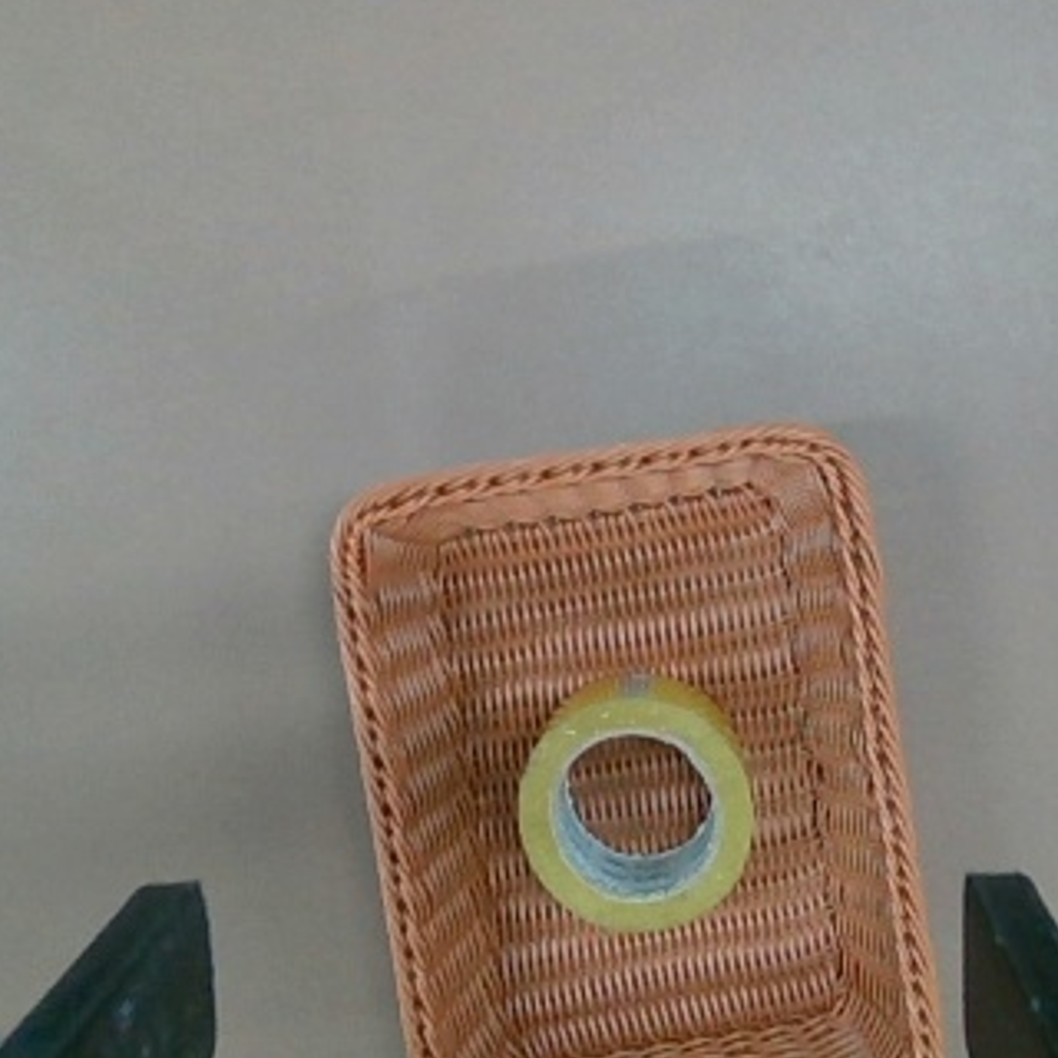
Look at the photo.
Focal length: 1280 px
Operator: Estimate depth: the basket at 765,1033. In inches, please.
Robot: approx. 25.2 inches
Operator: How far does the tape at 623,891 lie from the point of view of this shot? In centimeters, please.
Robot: approx. 60.6 centimeters
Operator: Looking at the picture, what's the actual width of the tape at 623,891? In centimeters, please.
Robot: approx. 10.7 centimeters
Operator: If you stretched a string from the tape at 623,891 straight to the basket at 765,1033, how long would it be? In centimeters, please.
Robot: approx. 11.5 centimeters
